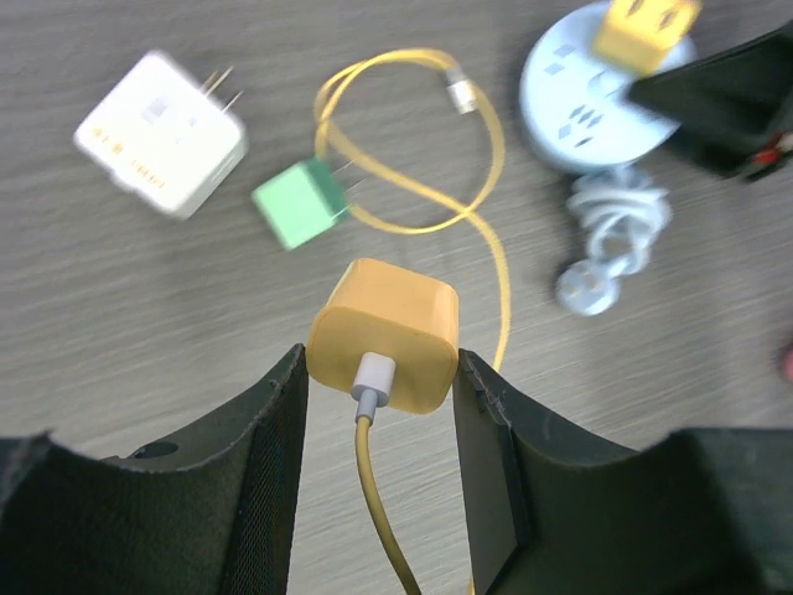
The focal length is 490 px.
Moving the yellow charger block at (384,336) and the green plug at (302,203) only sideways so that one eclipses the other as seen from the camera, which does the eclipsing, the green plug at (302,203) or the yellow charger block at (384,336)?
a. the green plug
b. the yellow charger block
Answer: b
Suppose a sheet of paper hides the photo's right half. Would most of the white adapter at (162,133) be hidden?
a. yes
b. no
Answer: b
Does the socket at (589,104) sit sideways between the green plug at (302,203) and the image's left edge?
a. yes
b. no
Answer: b
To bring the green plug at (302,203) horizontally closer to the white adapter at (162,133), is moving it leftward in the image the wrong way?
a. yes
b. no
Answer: b
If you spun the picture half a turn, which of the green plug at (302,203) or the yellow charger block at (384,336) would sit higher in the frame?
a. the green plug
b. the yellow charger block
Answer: b
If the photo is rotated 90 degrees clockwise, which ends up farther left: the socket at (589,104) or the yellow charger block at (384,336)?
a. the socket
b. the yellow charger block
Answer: b
